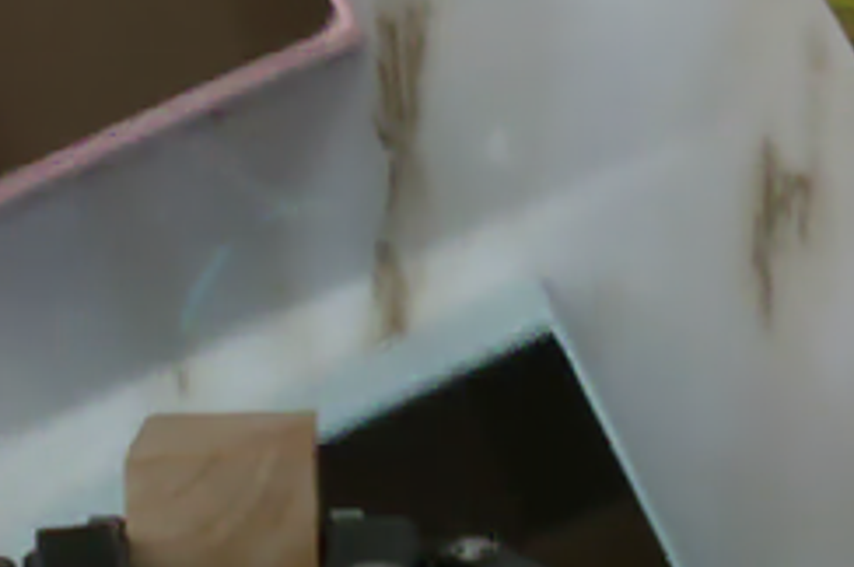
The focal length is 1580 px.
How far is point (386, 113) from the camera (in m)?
0.393
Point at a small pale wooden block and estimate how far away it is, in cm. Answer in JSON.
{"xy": [222, 470], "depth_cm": 14.6}
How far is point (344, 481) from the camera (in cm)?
39.2
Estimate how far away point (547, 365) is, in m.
0.386
